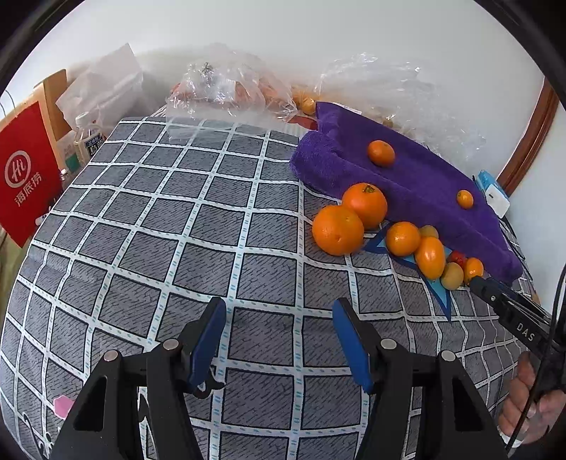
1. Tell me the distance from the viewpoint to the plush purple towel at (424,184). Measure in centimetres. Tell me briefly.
Looking through the camera, the plush purple towel at (424,184) is about 27.4cm away.
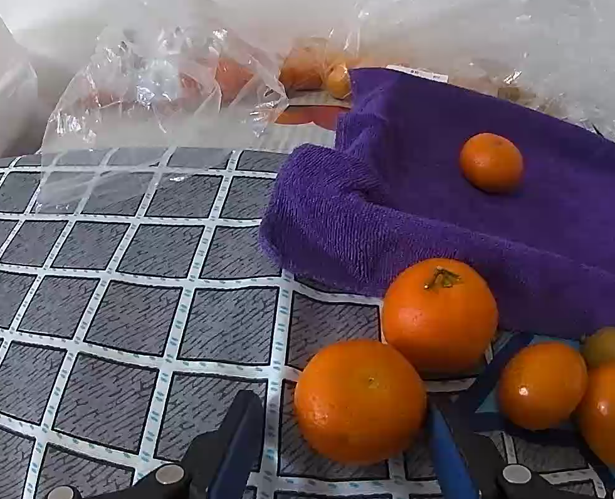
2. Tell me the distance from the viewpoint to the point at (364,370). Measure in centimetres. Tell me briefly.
Looking through the camera, the point at (364,370) is about 10.1cm away.
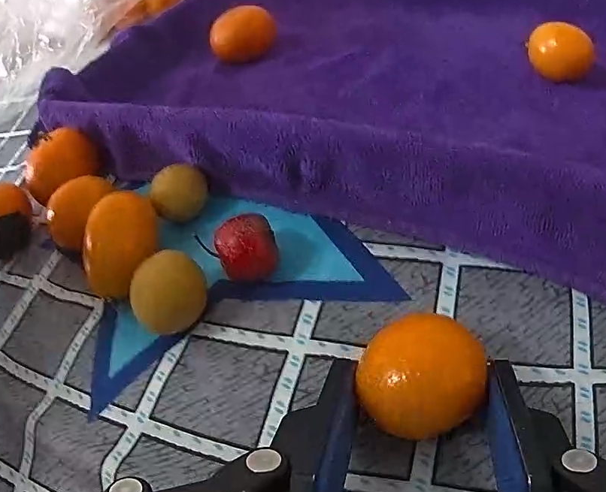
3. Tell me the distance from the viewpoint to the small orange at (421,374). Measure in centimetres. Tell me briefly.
Looking through the camera, the small orange at (421,374) is about 9.9cm away.
